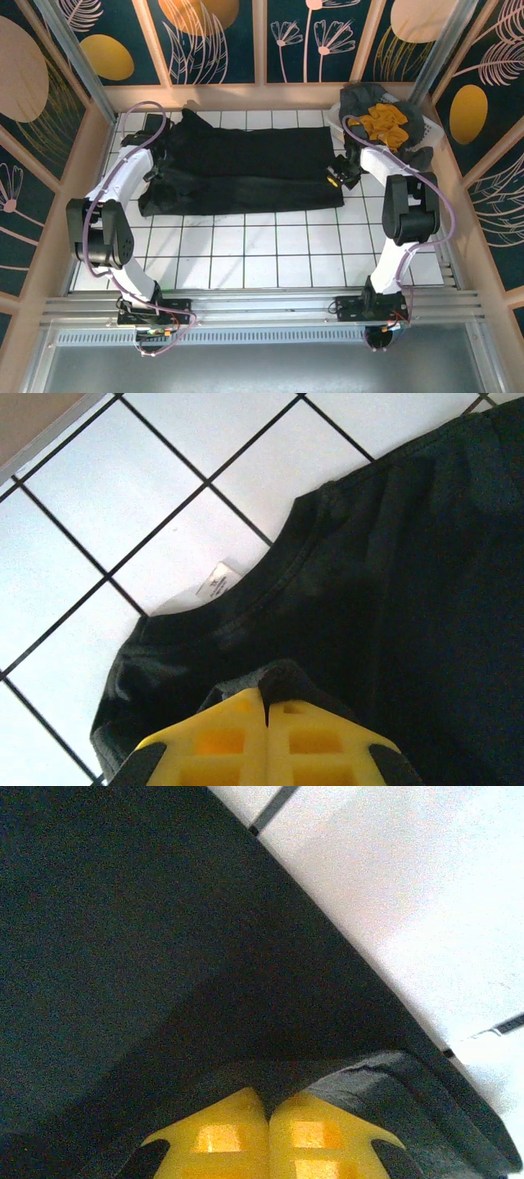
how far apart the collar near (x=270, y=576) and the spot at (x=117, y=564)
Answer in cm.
about 11.2 cm
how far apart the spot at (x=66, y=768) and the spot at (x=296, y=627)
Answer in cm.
about 18.4 cm
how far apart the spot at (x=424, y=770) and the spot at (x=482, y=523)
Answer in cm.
about 17.5 cm
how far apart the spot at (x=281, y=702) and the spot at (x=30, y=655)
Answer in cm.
about 22.3 cm
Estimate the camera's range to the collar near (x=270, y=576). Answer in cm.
about 22.7 cm
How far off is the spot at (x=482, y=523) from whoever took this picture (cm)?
about 23.0 cm
